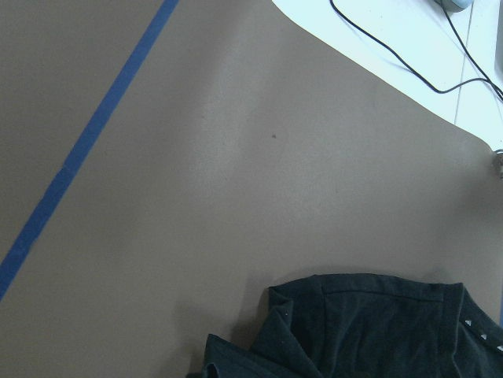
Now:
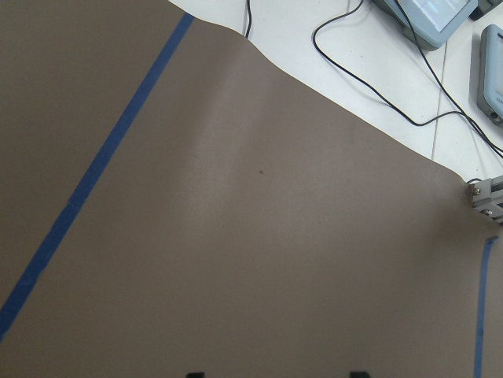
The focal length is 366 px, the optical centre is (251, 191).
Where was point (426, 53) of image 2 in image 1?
[451, 14]
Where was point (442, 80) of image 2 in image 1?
[466, 44]
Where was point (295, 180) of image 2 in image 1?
[311, 146]
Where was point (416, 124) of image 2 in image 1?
[439, 91]
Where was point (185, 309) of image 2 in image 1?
[192, 281]
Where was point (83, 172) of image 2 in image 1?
[80, 132]
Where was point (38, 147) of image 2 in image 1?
[30, 104]
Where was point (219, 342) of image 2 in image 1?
[228, 317]
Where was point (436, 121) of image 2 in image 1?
[459, 88]
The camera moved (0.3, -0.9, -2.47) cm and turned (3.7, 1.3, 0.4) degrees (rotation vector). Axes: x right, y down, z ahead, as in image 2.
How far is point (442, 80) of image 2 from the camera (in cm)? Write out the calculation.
Same point in image 1: (466, 44)
Lens distortion: small
Corrected for the turn = (466, 44) rotated by (-3.7, -1.3, -0.4) degrees = (449, 71)
Disparity in y = 71 - 80 = -9 px, too small to triangulate
Depth: about 65.5 cm
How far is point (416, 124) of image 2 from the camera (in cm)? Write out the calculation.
Same point in image 1: (439, 91)
Lens distortion: small
Corrected for the turn = (439, 91) rotated by (-3.7, -1.3, -0.4) degrees = (425, 116)
Disparity in x = 425 - 416 = 9 px, too small to triangulate
Depth: about 59.5 cm
